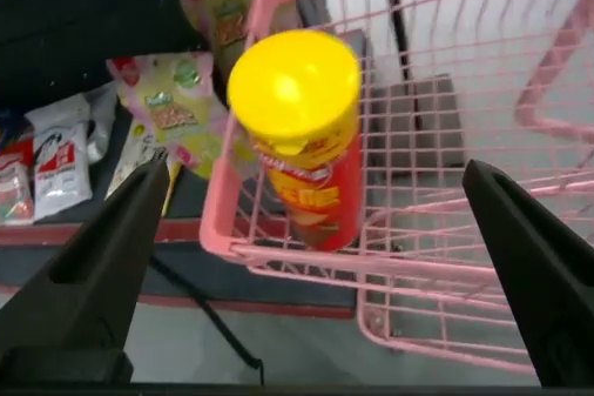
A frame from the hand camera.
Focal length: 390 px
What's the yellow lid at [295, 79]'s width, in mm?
around 75 mm
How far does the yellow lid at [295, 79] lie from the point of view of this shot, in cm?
around 21.3 cm
